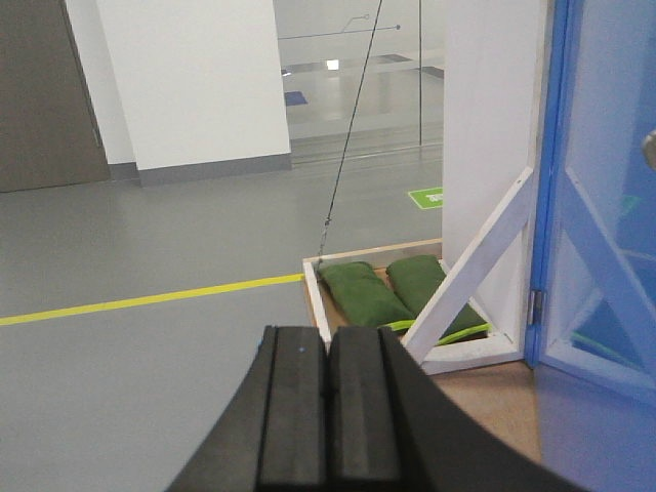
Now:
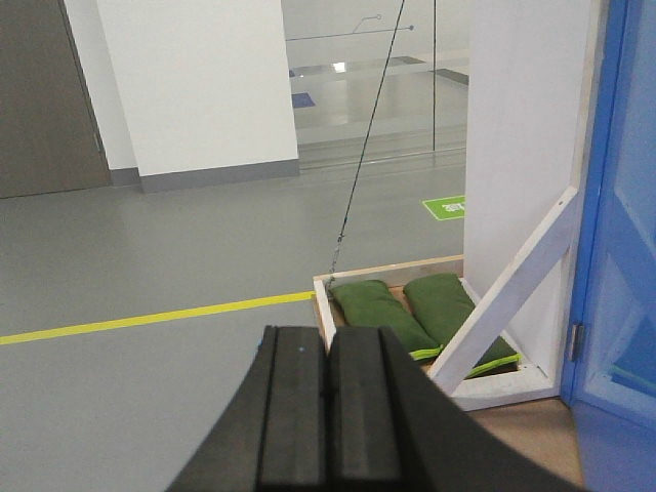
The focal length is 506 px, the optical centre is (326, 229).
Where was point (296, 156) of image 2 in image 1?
[289, 150]
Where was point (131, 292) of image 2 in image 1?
[132, 276]
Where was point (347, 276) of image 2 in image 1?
[335, 258]
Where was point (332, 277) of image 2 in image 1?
[320, 259]
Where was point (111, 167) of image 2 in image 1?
[110, 162]
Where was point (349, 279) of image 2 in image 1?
[335, 261]
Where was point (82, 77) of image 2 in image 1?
[82, 74]
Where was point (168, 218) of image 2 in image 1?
[166, 210]
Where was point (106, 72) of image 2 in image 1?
[104, 70]
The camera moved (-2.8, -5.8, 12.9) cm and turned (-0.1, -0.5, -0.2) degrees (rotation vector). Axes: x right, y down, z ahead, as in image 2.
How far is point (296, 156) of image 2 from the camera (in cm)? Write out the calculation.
Match in image 1: (289, 150)
Lens distortion: small
Corrected for the turn = (289, 150) rotated by (0.1, 0.5, 0.2) degrees = (294, 149)
Shift in y = 149 - 156 = -7 px, too small to triangulate
Depth by eye ≈ 323.4 cm
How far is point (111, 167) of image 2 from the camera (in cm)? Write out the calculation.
Match in image 1: (110, 162)
Lens distortion: small
Corrected for the turn = (110, 162) rotated by (0.1, 0.5, 0.2) degrees = (115, 161)
Shift in y = 161 - 167 = -6 px, too small to triangulate
Depth by eye ≈ 339.6 cm
